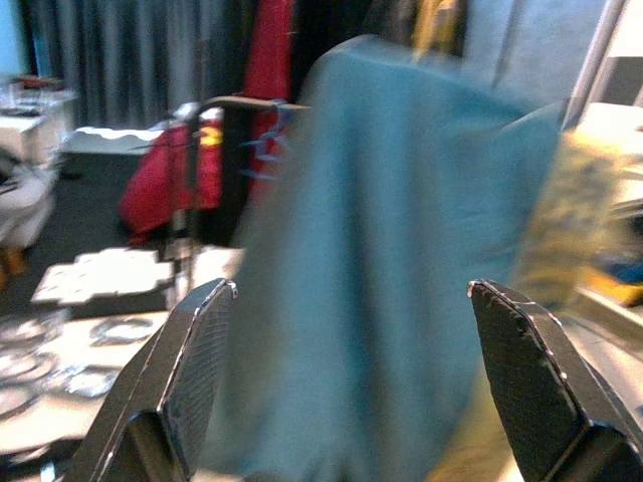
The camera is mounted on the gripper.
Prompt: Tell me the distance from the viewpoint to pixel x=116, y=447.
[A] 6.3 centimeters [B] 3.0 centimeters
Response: [A]

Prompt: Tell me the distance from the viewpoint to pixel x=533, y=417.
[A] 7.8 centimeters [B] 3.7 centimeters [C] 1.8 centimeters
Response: [A]

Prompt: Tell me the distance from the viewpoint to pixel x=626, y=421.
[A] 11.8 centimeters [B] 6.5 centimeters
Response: [B]

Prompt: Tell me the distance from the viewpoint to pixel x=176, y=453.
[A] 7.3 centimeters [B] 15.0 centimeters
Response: [A]

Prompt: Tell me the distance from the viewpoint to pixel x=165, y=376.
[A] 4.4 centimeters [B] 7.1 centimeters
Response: [B]

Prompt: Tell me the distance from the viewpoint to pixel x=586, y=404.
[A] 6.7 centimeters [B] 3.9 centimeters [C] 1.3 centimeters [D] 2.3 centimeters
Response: [A]

